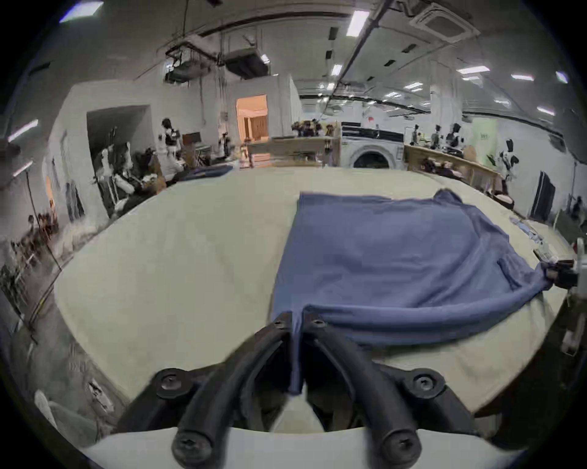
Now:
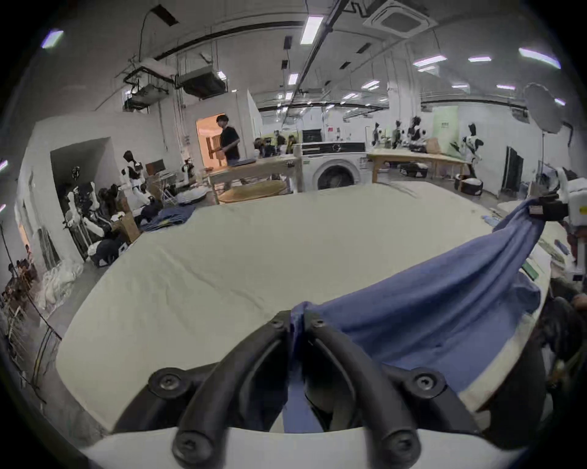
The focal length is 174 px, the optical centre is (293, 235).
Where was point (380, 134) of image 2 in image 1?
[419, 136]
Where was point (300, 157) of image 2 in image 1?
[338, 138]
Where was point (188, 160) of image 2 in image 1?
[225, 134]
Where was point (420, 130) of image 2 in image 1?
[459, 137]
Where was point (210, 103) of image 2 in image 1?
[251, 85]
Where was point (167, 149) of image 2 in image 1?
[205, 123]
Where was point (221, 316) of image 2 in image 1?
[247, 235]
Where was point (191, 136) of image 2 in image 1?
[230, 113]
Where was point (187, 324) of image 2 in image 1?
[209, 240]
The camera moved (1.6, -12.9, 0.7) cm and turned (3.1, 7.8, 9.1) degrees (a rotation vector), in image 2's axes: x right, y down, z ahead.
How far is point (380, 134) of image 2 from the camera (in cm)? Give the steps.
Same point in image 1: (419, 136)
Lens distortion: too large to triangulate
Depth by eye ≈ 516.5 cm
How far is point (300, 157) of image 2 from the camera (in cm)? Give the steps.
Same point in image 1: (338, 138)
Lens distortion: too large to triangulate
Depth by eye ≈ 134.6 cm
